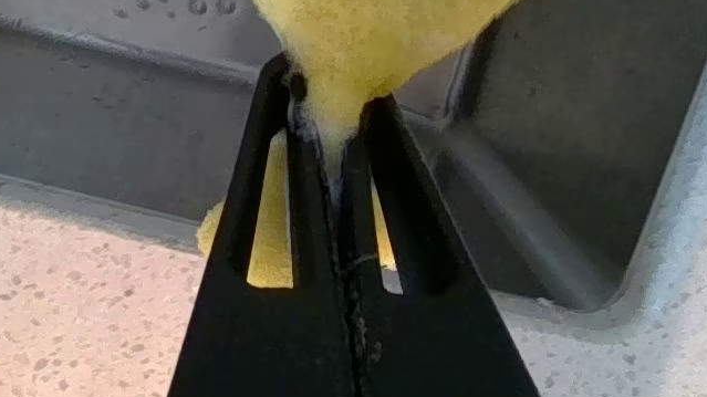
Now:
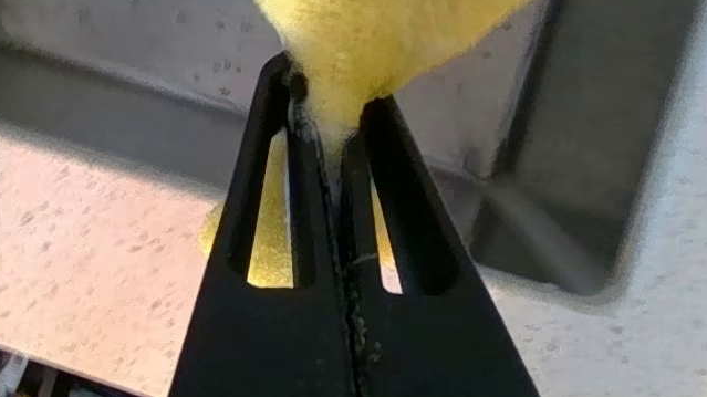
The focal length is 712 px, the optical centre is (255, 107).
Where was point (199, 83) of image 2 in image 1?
[97, 23]
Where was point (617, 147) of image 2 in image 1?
[625, 117]
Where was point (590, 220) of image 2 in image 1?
[586, 205]
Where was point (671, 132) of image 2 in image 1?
out of view
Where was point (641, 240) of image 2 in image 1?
[663, 249]
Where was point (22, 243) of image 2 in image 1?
out of view
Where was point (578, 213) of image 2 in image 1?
[568, 191]
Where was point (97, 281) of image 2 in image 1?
out of view
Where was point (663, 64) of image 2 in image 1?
[696, 17]
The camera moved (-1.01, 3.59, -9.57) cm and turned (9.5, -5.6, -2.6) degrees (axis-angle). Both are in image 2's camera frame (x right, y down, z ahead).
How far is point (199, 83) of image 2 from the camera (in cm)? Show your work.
Same point in image 1: (97, 23)
Lens distortion: small
With the camera's turn undone = (97, 23) rotated by (-9.5, 5.6, 2.6) degrees = (171, 137)
Disparity in y = 137 − 83 = 54 px
Pixels from centre = 137 − 107 = 30 px
Depth = (focal length × move down − pixels from centre × move ahead) / disparity = (712 × 3.59 − 30 × (-9.57)) / 54 = (2556.08 − (-287.1)) / 54 = 2843.18 / 54 = 52.7 cm
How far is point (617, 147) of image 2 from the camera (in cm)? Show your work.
Same point in image 1: (625, 117)
Lens distortion: small
With the camera's turn undone = (625, 117) rotated by (-9.5, 5.6, 2.6) degrees = (723, 261)
Disparity in y = 261 − 147 = 114 px
Pixels from centre = 261 − 107 = 154 px
Depth = (focal length × move down − pixels from centre × move ahead) / disparity = (712 × 3.59 − 154 × (-9.57)) / 114 = (2556.08 − (-1473.78)) / 114 = 4029.86 / 114 = 35.3 cm
